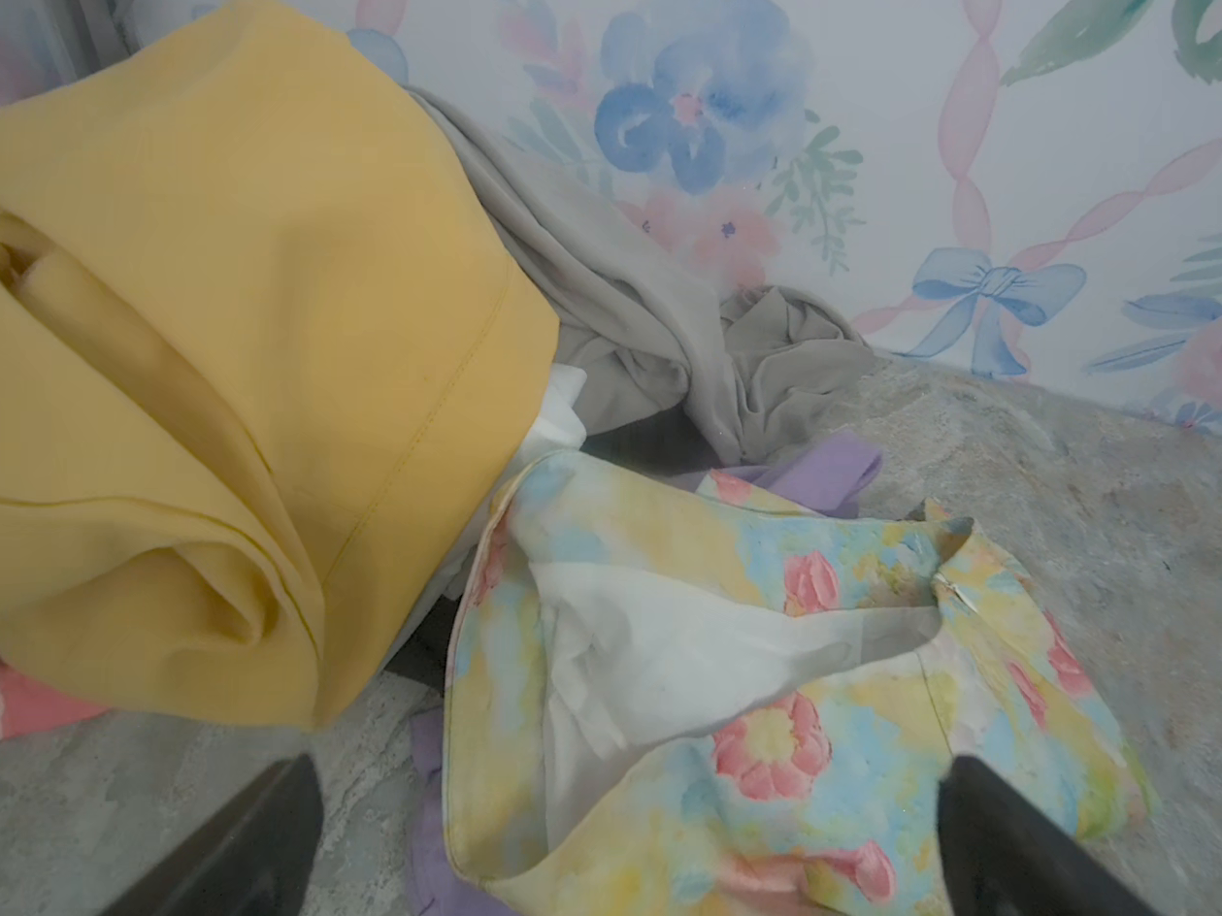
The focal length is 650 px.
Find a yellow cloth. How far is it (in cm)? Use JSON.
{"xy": [164, 387], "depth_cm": 21.4}
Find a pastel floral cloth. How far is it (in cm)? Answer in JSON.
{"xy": [848, 760], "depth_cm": 26.3}
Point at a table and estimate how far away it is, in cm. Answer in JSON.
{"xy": [1221, 629], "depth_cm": 48.6}
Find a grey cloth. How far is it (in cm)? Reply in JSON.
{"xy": [615, 294], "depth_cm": 34.2}
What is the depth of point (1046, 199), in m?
0.506
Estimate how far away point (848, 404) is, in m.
0.526
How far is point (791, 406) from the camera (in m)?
0.473
